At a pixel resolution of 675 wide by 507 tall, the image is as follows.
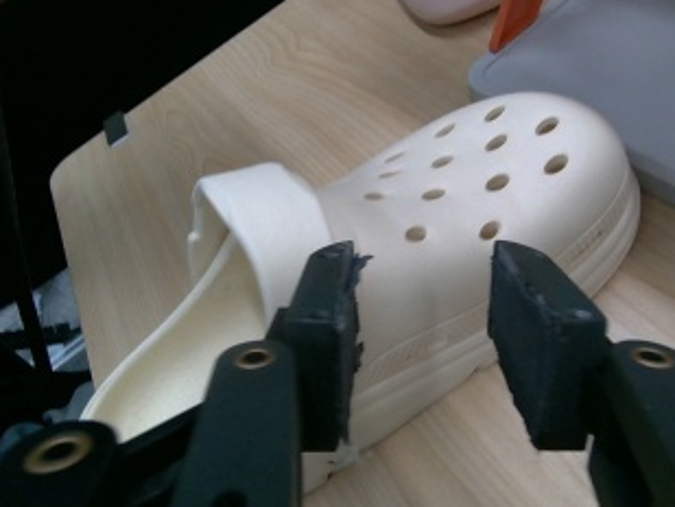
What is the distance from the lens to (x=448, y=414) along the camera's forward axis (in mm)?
196

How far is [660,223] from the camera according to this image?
0.200 m

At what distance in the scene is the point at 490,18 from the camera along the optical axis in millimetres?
331

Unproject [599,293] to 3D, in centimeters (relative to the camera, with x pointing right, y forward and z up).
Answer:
(11.4, 19.5, -1.8)

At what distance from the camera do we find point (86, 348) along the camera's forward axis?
31.2cm

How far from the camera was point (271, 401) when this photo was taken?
0.064m

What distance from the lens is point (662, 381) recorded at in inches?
2.35

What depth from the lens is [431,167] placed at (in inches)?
7.27

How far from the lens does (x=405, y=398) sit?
188 millimetres

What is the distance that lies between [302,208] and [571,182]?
0.099m

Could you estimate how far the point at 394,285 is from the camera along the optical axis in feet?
0.497

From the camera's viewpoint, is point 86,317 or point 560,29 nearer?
point 560,29

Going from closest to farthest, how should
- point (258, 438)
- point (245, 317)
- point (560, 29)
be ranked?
point (258, 438)
point (245, 317)
point (560, 29)

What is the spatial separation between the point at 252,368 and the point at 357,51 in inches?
13.83

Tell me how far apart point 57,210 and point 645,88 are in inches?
17.23

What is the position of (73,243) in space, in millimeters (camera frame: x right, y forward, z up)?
(-200, 383, 8)

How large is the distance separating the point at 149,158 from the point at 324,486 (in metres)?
0.308

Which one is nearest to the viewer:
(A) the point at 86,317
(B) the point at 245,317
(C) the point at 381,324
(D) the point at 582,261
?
(C) the point at 381,324

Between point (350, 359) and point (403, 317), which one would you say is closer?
point (350, 359)

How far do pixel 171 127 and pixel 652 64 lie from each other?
0.358 metres

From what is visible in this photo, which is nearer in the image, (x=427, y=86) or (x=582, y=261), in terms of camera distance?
(x=582, y=261)

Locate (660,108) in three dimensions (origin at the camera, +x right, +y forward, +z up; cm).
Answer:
(16.3, 22.4, 7.4)

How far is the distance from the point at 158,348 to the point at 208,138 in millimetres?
222
